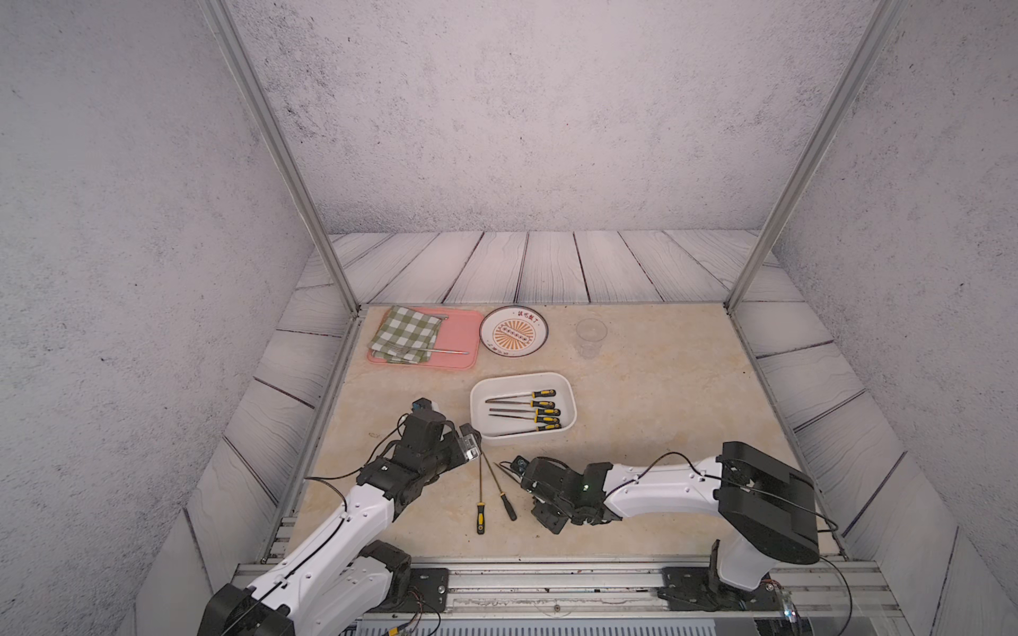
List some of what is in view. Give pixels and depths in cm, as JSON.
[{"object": "metal rod on tray", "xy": [432, 350], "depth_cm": 112.0}, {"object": "pink plastic tray", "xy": [459, 339], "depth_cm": 114.2}, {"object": "clear plastic cup", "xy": [590, 333], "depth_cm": 110.7}, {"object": "green checked cloth", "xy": [405, 335], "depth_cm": 114.4}, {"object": "aluminium base rail", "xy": [477, 588], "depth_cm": 75.9}, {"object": "round patterned plate", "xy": [510, 331], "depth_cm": 116.7}]
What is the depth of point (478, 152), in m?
0.92
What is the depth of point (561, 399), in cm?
101.0
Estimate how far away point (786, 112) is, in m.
0.86
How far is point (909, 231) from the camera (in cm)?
70.2
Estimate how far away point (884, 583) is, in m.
0.76
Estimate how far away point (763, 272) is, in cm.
113.5
